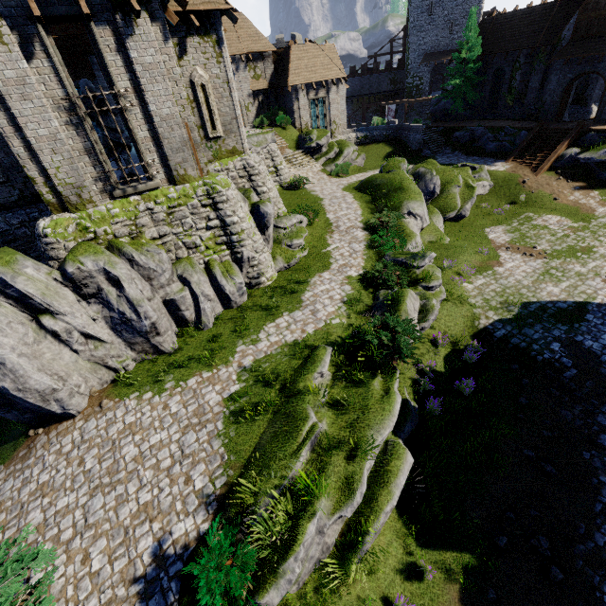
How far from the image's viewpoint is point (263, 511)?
672 centimetres

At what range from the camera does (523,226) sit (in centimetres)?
2111

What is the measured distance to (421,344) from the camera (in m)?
12.9

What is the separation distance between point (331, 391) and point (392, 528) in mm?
3990

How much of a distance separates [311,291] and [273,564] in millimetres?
9883

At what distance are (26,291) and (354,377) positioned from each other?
11.0 metres

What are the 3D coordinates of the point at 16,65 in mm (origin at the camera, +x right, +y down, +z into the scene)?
(-8301, -6874, 8781)

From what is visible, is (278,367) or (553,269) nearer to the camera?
(278,367)

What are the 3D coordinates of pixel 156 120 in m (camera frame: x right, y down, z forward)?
(-5.34, -6.66, 11.07)

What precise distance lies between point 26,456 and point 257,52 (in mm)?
35633

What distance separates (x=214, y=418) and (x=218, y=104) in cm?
1424

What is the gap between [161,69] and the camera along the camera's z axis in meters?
10.5

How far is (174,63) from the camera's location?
10.8m

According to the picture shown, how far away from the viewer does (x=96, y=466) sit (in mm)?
9164

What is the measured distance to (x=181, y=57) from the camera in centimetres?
1312

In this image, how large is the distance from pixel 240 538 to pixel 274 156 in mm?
23534

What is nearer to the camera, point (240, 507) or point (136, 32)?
point (240, 507)

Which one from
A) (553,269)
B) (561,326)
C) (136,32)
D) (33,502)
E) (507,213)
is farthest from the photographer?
(507,213)

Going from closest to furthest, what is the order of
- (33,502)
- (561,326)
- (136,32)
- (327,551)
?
1. (327,551)
2. (33,502)
3. (136,32)
4. (561,326)

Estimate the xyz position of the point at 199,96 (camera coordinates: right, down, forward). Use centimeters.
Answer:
(-478, -953, 1396)

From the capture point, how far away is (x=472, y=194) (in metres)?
22.8

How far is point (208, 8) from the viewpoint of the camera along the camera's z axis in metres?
12.5

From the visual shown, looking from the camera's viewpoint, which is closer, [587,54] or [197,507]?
[197,507]
